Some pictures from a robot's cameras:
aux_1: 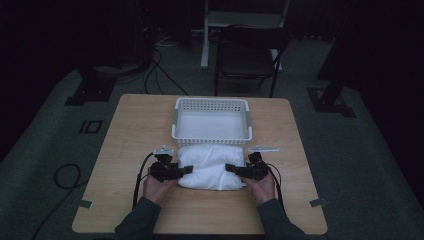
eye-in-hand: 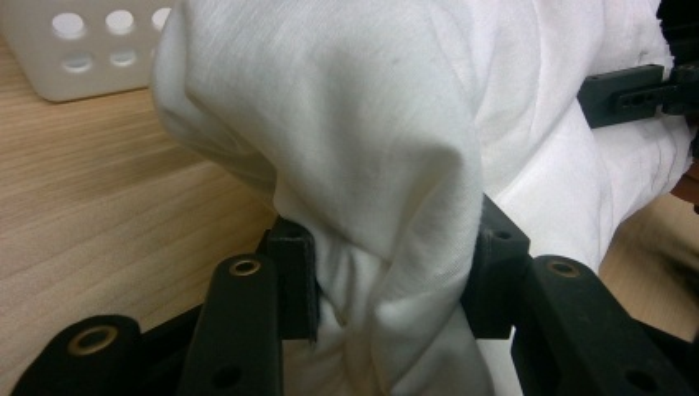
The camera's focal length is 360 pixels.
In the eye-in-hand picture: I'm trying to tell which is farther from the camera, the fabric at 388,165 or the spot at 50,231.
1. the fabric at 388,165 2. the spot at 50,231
2
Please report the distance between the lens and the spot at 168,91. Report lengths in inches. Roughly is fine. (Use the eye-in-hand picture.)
3in
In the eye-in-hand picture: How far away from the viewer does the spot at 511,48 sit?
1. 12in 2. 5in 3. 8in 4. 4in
4
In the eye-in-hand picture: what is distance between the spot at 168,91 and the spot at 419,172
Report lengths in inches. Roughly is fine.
2in
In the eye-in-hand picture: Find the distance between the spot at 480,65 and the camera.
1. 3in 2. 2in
1
